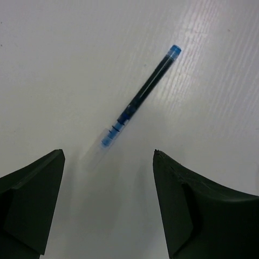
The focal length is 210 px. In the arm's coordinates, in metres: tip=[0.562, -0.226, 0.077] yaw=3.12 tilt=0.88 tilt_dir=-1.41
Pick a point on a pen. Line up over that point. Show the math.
Pen: at (144, 94)
Where the gripper would land: (121, 148)
Gap right in the image ~ 0.023 m
Gap up in the image ~ 0.051 m
Image right, in the arm's axes = (cos(yaw), sin(yaw)) = (cos(3.12), sin(3.12)) = (-1.000, 0.022)
Image up, in the arm's axes = (-sin(yaw), cos(yaw)) = (-0.022, -1.000)
Move = gap right * image right + gap up * image up = 0.023 * (-1.000, 0.022) + 0.051 * (-0.022, -1.000) = (-0.024, -0.050) m
New position = tip + move = (0.562, -0.226) + (-0.024, -0.050) = (0.538, -0.276) m
Distance to move = sqrt((-0.024)**2 + (-0.050)**2) = 0.055 m
Lined up before moving (within 0.02 m)? 0.055 >= 0.02, so no
